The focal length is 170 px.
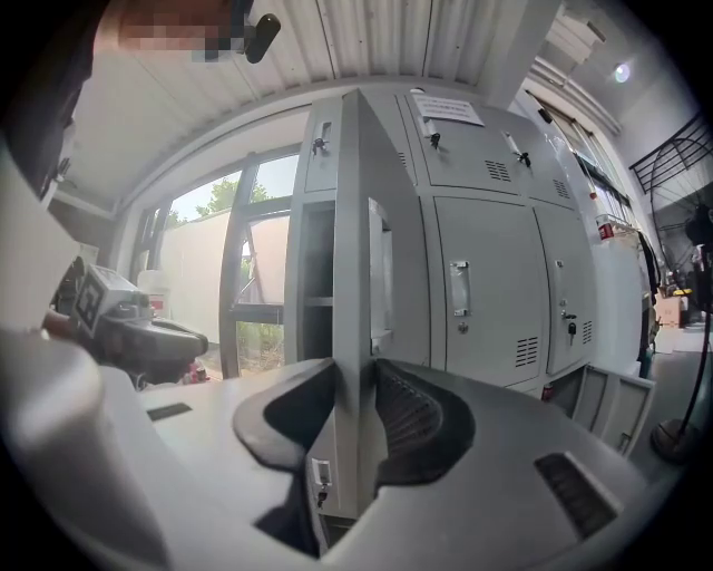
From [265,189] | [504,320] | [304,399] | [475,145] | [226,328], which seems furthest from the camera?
[265,189]

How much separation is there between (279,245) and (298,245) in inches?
40.58

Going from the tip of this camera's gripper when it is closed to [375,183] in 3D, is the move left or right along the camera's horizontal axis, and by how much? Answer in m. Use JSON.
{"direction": "right", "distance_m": 0.023}

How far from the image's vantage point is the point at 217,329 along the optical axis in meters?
1.181

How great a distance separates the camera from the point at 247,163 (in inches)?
50.26

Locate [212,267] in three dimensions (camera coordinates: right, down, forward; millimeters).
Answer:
(-1318, -124, 1262)

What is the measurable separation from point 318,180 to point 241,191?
1.417 m

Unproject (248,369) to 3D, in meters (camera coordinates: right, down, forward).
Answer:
(-0.881, 0.732, 1.151)

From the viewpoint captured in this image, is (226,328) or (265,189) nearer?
(226,328)

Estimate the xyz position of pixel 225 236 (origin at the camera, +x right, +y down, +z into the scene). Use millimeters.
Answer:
(-1081, -362, 1165)

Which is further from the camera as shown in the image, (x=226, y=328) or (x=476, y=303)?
(x=226, y=328)

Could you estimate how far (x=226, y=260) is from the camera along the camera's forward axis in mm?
1164

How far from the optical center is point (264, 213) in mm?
1238

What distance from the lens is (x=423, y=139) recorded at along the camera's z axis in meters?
0.352

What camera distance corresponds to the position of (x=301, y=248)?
347 millimetres

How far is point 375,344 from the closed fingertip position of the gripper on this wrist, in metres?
0.023

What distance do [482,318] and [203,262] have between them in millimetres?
2011

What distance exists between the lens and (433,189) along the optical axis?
1.091ft

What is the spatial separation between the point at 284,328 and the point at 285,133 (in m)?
1.705

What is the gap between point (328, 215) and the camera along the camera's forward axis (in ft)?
1.162

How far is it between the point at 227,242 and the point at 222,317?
60.9 cm

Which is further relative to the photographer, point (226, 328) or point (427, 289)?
point (226, 328)

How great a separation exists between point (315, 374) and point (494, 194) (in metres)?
0.501

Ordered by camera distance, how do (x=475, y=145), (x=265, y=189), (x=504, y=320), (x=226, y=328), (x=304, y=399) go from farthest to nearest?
(x=265, y=189), (x=226, y=328), (x=475, y=145), (x=504, y=320), (x=304, y=399)

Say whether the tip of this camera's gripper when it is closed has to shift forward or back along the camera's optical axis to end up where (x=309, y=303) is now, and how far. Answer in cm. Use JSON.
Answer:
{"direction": "forward", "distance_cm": 25.2}

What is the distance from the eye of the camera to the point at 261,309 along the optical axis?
45.02 inches

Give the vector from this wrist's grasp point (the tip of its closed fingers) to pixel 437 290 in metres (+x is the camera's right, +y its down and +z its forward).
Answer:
(0.164, -0.034, 0.200)
